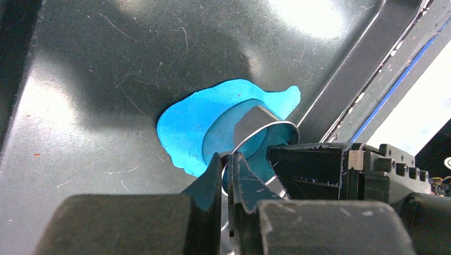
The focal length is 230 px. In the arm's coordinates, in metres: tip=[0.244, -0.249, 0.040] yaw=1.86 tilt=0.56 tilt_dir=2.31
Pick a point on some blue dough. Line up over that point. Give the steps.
Blue dough: at (186, 119)
Spot straight below the gripper: (218, 144)
Offset right in the picture ≈ -0.016 m
Offset up in the picture ≈ 0.018 m
Picture right, in the arm's axes = (cos(yaw), sin(yaw)) = (cos(1.86), sin(1.86)) = (-0.285, 0.958)
Picture up, in the arm's axes = (-sin(yaw), cos(yaw)) = (-0.958, -0.285)
Move = offset right × picture right + offset up × picture up = -0.016 × (-0.285, 0.958) + 0.018 × (-0.958, -0.285) = (-0.013, -0.020) m
New position = tip + move = (0.244, -0.249) + (-0.013, -0.020) = (0.231, -0.269) m
Distance to move = √((-0.013)² + (-0.020)²) = 0.024 m
Lined up to begin with (within 0.02 m)? 0.024 ≥ 0.02, so no
